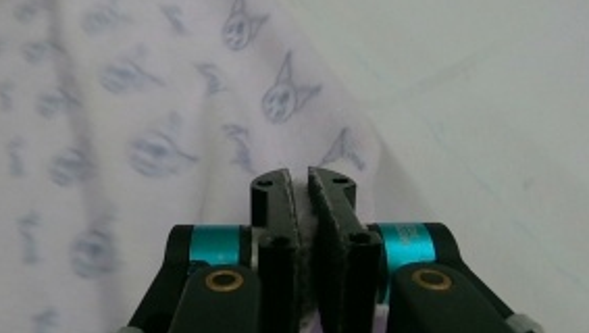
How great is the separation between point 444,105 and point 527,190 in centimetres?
5.0

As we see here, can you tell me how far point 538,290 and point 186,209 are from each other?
0.131m

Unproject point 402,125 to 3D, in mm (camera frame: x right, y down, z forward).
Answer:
(46, -17, 201)

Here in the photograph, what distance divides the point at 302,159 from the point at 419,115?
5.9cm

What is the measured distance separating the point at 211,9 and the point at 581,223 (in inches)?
7.96

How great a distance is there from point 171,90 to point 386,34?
112 millimetres

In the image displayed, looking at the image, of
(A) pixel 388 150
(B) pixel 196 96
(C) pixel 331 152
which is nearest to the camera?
(C) pixel 331 152

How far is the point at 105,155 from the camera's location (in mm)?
218

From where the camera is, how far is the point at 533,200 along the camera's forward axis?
6.74 inches

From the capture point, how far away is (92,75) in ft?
0.826

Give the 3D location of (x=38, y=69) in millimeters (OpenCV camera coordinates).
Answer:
(-166, -63, 281)

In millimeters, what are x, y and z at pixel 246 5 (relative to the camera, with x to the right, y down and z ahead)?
(-26, -84, 240)

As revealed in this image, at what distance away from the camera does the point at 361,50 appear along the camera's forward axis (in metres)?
0.233

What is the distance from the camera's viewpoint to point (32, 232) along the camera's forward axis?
0.670ft

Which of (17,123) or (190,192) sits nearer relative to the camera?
(190,192)

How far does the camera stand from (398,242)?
0.084m

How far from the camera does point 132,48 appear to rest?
255 mm

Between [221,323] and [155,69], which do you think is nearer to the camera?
[221,323]

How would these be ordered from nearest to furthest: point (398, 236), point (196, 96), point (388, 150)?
1. point (398, 236)
2. point (388, 150)
3. point (196, 96)

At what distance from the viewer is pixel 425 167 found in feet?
0.613

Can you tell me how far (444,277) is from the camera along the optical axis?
7.1cm

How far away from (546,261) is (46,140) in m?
0.241

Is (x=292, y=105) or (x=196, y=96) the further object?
(x=196, y=96)
